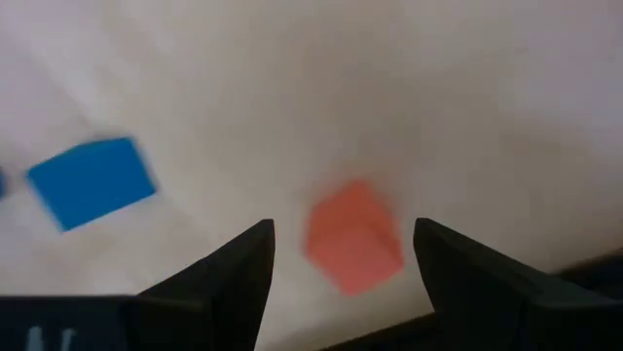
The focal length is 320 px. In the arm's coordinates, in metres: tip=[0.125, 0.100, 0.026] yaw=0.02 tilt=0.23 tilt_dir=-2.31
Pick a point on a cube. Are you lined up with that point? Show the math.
Cube: at (352, 235)
Where the gripper would land: (348, 184)
Error right in the image ≈ 0.004 m
Error up in the image ≈ -0.007 m
Image right, in the arm's axes = (cos(yaw), sin(yaw)) = (cos(0.02), sin(0.02)) = (1.000, 0.020)
Image up, in the arm's axes = (-sin(yaw), cos(yaw)) = (-0.020, 1.000)
Move = error right · image right + error up · image up = 0.004 · (1.000, 0.020) + (-0.007) · (-0.020, 1.000) = (0.004, -0.007) m
Target = tip + move = (0.125, 0.100) + (0.004, -0.007) = (0.129, 0.093) m
Length of the move = √(0.004² + (-0.007)²) = 0.008 m
Lined up (within 0.02 m)? 0.008 < 0.02, so yes
